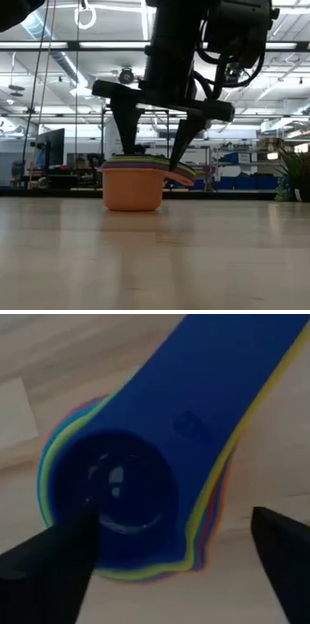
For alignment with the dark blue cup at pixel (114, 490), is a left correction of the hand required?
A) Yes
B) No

A)

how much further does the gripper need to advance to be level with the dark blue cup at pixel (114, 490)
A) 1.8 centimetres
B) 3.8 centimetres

A)

